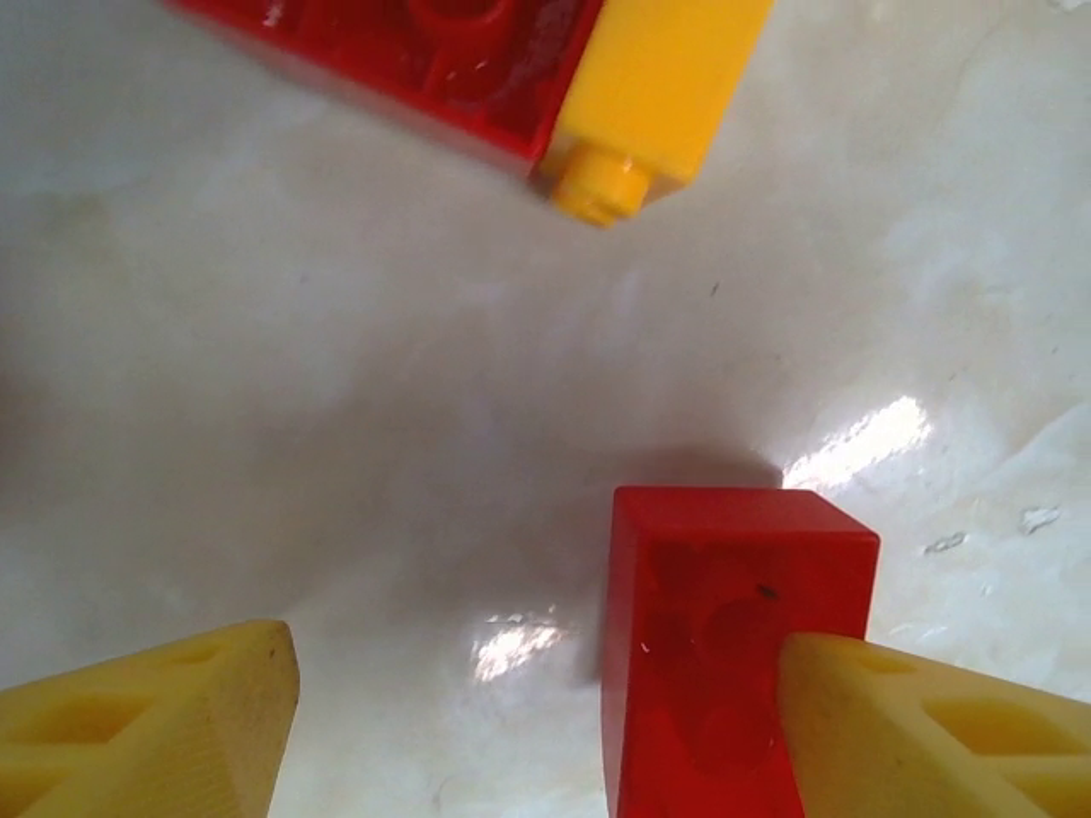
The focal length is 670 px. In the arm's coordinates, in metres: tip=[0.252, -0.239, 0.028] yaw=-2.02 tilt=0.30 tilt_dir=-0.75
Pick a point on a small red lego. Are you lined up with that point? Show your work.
Small red lego: pixel (733, 648)
Spot straight below the gripper: (530, 606)
Offset right in the image: about 0.025 m
Offset up in the image: about 0.004 m
Image right, in the arm's axes = (cos(yaw), sin(yaw)) = (cos(-2.02), sin(-2.02)) = (-0.434, -0.901)
Image up, in the arm's axes = (-sin(yaw), cos(yaw)) = (0.901, -0.434)
Move = offset right * image right + offset up * image up = 0.025 * (-0.434, -0.901) + 0.004 * (0.901, -0.434) = (-0.007, -0.024) m
Goal = tip + move = (0.252, -0.239) + (-0.007, -0.024) = (0.245, -0.263) m
Length of the move = sqrt((-0.007)^2 + (-0.024)^2) = 0.025 m
Lined up (within 0.02 m)? 0.025 >= 0.02, so no
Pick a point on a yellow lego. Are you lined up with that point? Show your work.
Yellow lego: pixel (658, 103)
Spot straight below the gripper: (530, 606)
Offset right in the image: about 0.010 m
Offset up in the image: about 0.069 m
Image right, in the arm's axes = (cos(yaw), sin(yaw)) = (cos(-2.02), sin(-2.02)) = (-0.434, -0.901)
Image up, in the arm's axes = (-sin(yaw), cos(yaw)) = (0.901, -0.434)
Move = offset right * image right + offset up * image up = 0.010 * (-0.434, -0.901) + 0.069 * (0.901, -0.434) = (0.058, -0.039) m
Goal = tip + move = (0.252, -0.239) + (0.058, -0.039) = (0.310, -0.278) m
Length of the move = sqrt(0.058^2 + (-0.039)^2) = 0.070 m
Lined up (within 0.02 m)? 0.070 >= 0.02, so no
